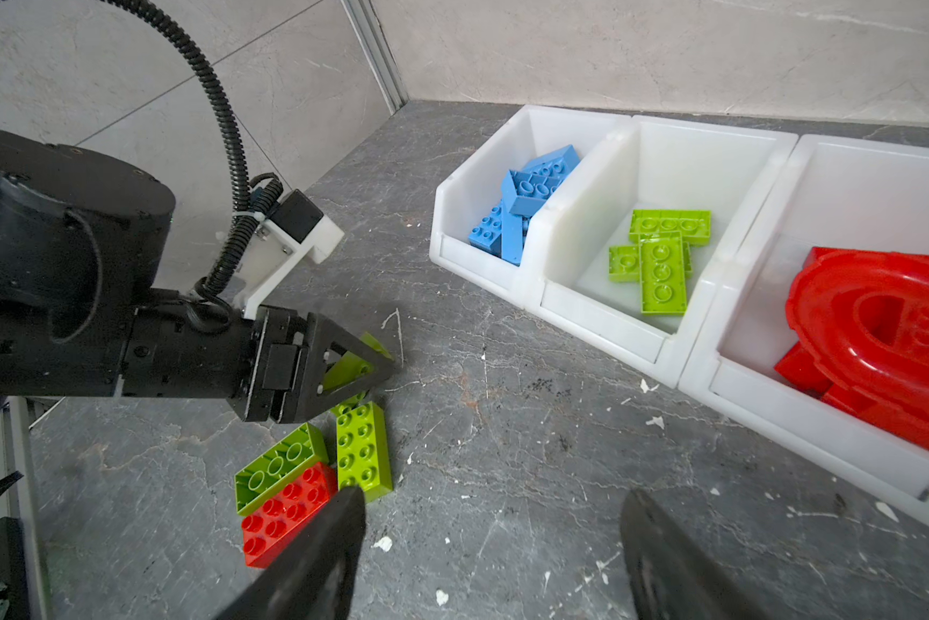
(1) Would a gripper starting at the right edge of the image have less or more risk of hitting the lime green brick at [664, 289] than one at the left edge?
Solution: More.
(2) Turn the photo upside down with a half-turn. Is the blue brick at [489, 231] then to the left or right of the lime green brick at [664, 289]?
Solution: Right.
